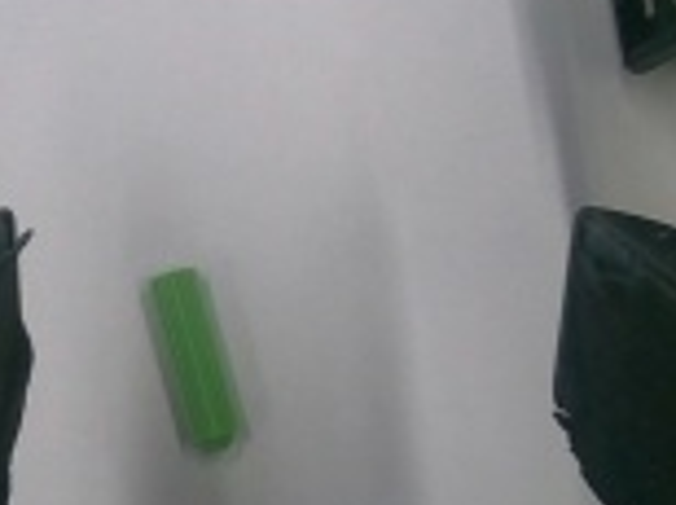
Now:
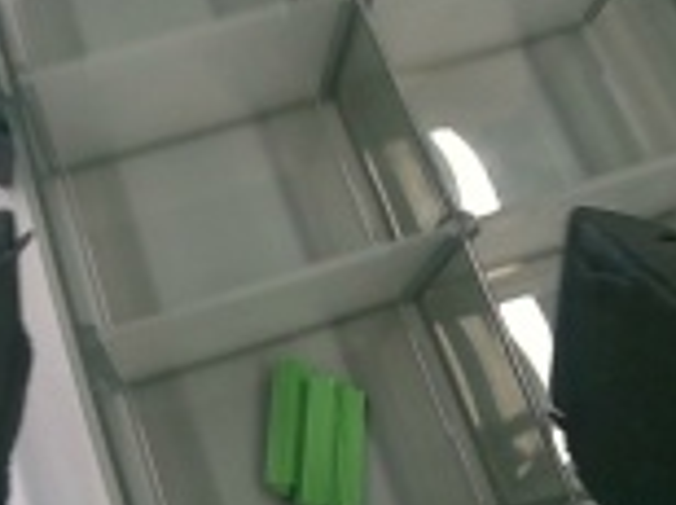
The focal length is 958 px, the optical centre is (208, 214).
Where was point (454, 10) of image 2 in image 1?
out of view
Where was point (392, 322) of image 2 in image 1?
out of view
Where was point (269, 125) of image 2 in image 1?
out of view
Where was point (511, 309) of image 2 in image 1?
out of view
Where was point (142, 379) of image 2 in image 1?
out of view
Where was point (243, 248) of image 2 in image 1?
out of view
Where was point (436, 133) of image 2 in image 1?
out of view
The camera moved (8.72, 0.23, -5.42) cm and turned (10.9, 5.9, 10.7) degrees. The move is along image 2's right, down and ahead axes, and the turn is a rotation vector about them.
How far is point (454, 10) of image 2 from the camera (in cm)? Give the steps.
Same point in image 1: out of view, so can't triangulate
Depth by eye ≈ 19.3 cm
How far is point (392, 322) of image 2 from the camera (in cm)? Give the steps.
Same point in image 1: out of view, so can't triangulate
Depth by eye ≈ 19.3 cm
